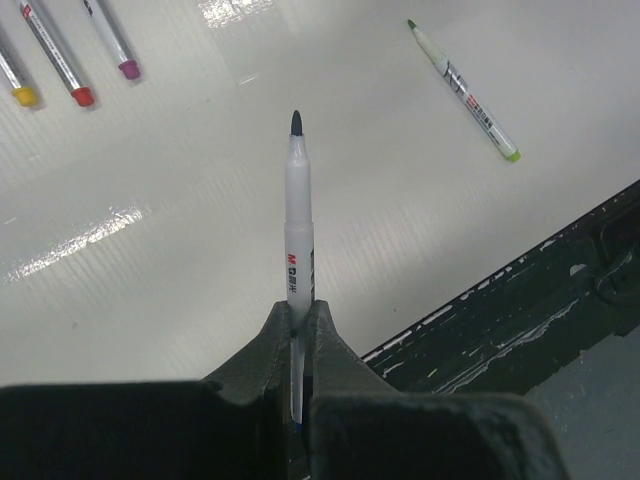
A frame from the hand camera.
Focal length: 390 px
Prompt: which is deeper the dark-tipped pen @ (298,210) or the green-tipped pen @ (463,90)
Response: the green-tipped pen

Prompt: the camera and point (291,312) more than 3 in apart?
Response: yes

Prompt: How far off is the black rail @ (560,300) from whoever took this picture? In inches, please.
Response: 13.4 in

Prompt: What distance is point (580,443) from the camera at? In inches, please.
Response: 14.6 in

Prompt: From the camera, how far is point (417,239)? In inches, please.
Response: 11.8 in

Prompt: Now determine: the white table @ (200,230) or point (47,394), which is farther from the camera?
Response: the white table @ (200,230)

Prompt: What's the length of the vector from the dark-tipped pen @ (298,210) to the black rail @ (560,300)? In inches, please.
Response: 12.2 in

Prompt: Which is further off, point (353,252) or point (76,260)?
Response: point (353,252)

